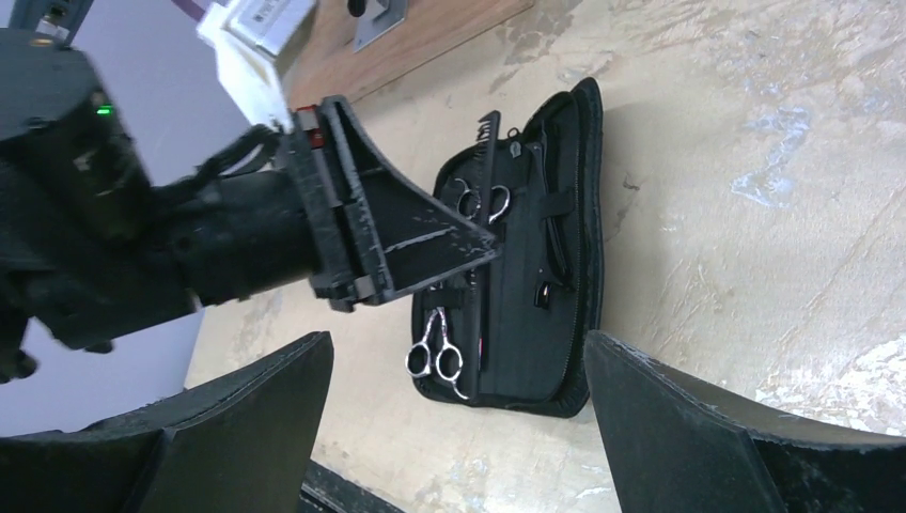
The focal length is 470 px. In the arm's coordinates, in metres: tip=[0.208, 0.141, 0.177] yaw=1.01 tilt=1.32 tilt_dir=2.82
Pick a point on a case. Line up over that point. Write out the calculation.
Case: at (557, 310)
Where the gripper would land: (653, 397)
Error right in the image ≈ -0.034 m
Error up in the image ≈ 0.049 m
Image right, in the arm's axes = (cos(yaw), sin(yaw)) = (cos(1.01), sin(1.01)) = (0.532, 0.847)
Image up, in the arm's axes = (-sin(yaw), cos(yaw)) = (-0.847, 0.532)
Move = error right × image right + error up × image up = -0.034 × (0.532, 0.847) + 0.049 × (-0.847, 0.532) = (-0.060, -0.003) m
New position = tip + move = (0.208, 0.141) + (-0.060, -0.003) = (0.148, 0.138) m
Length of the move = √((-0.060)² + (-0.003)²) = 0.060 m
Lined up already (within 0.02 m)? 0.060 ≥ 0.02, so no
